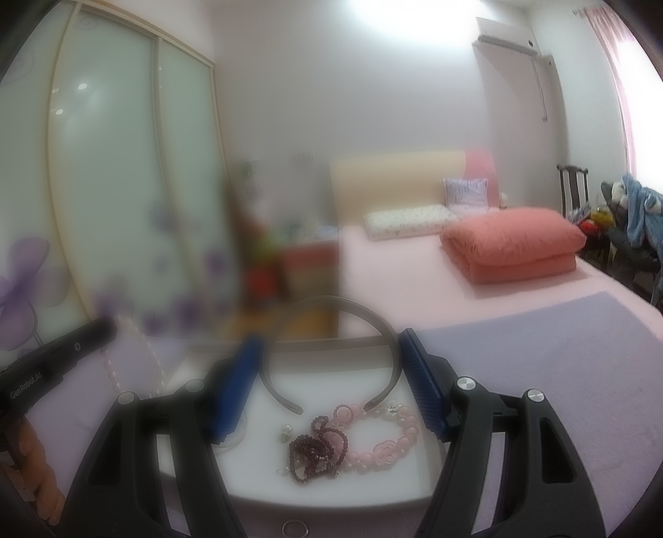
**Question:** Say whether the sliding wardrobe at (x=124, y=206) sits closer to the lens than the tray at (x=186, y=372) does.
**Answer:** no

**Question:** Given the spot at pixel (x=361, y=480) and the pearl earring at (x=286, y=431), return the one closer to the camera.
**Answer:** the spot at pixel (x=361, y=480)

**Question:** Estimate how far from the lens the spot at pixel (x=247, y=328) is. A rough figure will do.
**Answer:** 70 inches

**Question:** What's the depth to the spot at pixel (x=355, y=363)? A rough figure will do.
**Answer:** 12 inches

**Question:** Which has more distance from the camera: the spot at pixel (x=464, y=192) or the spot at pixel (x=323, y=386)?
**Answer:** the spot at pixel (x=464, y=192)

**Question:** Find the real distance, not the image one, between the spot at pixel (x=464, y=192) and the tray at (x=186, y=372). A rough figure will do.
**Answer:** 84 inches

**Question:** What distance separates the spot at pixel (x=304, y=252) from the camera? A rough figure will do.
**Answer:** 76 inches

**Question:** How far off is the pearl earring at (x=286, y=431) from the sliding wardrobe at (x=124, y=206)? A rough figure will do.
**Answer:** 50 inches

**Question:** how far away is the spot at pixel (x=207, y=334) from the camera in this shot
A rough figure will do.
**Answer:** 60 inches

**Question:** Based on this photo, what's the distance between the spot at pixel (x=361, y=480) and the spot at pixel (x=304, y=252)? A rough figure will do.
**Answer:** 71 inches

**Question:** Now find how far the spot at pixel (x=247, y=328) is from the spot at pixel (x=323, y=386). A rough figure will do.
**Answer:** 64 inches

